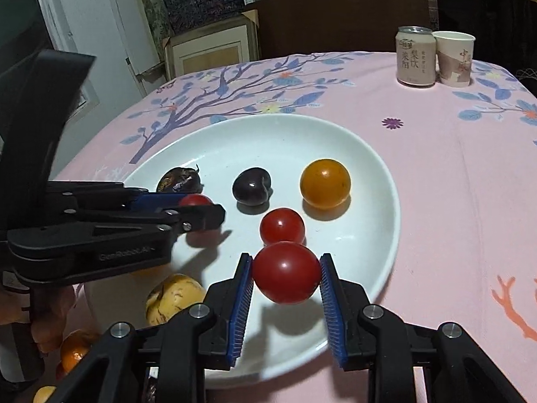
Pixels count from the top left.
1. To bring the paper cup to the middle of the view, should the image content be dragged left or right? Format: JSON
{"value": "left"}
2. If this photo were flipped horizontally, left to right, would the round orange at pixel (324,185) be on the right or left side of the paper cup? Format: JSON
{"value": "right"}
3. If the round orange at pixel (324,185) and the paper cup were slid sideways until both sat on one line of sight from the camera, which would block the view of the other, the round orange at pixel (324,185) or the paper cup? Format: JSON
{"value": "the round orange"}
